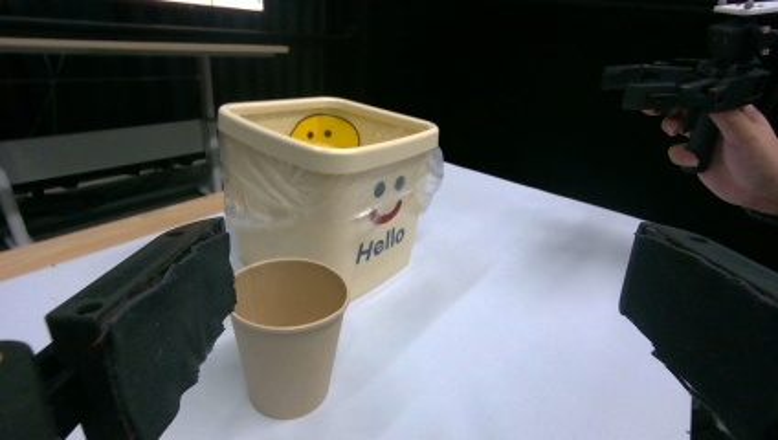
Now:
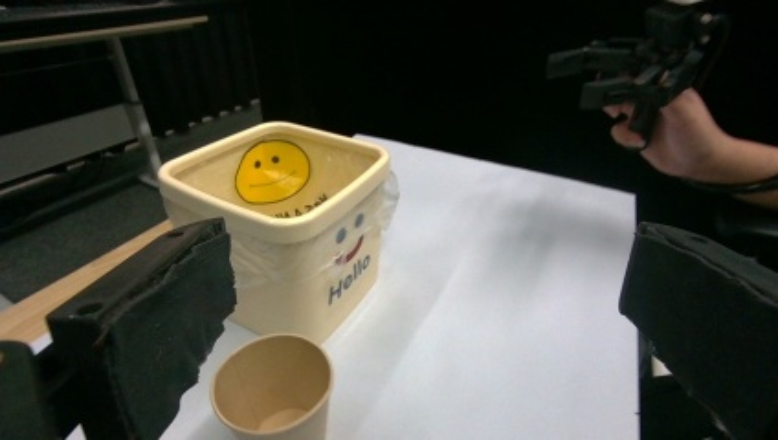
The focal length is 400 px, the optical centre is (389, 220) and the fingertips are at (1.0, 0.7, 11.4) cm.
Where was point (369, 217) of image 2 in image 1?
[410, 183]
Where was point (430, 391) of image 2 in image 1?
[447, 367]
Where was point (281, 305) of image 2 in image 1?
[309, 246]
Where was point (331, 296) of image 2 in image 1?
[359, 254]
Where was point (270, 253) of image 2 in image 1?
[307, 187]
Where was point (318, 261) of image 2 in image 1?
[352, 206]
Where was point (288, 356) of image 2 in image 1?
[309, 278]
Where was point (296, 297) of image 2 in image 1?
[324, 239]
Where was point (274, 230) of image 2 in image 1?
[317, 157]
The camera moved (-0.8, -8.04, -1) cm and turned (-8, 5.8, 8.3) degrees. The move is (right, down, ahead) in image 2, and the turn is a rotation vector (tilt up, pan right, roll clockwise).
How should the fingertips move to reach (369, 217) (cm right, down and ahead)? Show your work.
In image 1: (410, 183)
Lens distortion: small
Without the rotation = (410, 183) rotated by (8, -5.8, -8.3) degrees = (360, 126)
Parallax in y = 126 - 217 = -91 px
Pixels from centre = 126 - 220 = -94 px
Depth = (focal length * move down - pixels from centre * move ahead) / parallax = (400 * (-8.04) - (-94) * (-1)) / (-91) = (-3216 - 94) / (-91) = -3310 / (-91) = 36.4 cm
Right of the camera = (x - centre x) * depth / focal length = (369 - 389) * 36.4 / 400 = -1.8 cm
Down from the camera = (y - centre y) * depth / focal length = (217 - 220) * 36.4 / 400 = -0.3 cm
Offset = (right, down, depth) - fingertips = (-1.8, -0.3, 36.4) - (1.0, 0.7, 11.4) = (-2.8, -1.0, 25.0) cm
If I closed now, would that point be between the fingertips? no
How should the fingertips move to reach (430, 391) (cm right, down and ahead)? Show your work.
In image 1: (447, 367)
Lens distortion: small
Without the rotation = (447, 367) rotated by (8, -5.8, -8.3) degrees = (420, 299)
Parallax in y = 299 - 391 = -92 px
Pixels from centre = 299 - 220 = 79 px
Depth = (focal length * move down - pixels from centre * move ahead) / parallax = (400 * (-8.04) - 79 * (-1)) / (-92) = (-3216 - (-79)) / (-92) = -3137 / (-92) = 34.1 cm
Right of the camera = (x - centre x) * depth / focal length = (430 - 389) * 34.1 / 400 = 3.5 cm
Down from the camera = (y - centre y) * depth / focal length = (391 - 220) * 34.1 / 400 = 14.6 cm
Offset = (right, down, depth) - fingertips = (3.5, 14.6, 34.1) - (1.0, 0.7, 11.4) = (2.5, 13.9, 22.7) cm
If I closed now, would that point be between the fingertips? no
